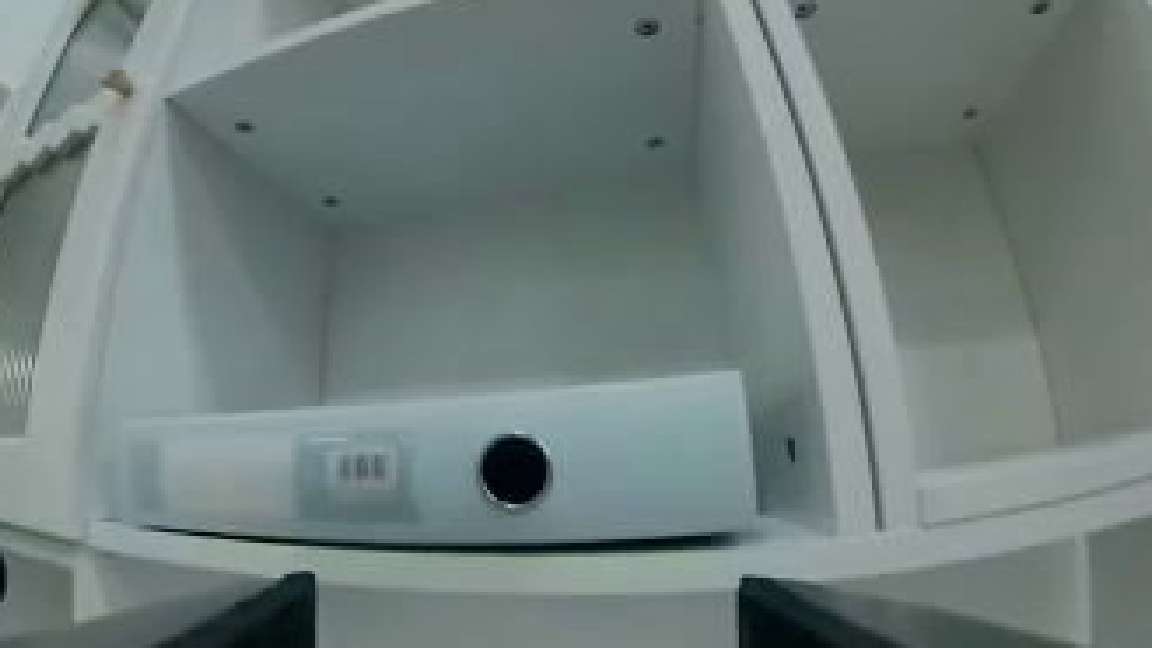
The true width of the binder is 6.2 cm.
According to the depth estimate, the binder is 20.1 cm from the camera.
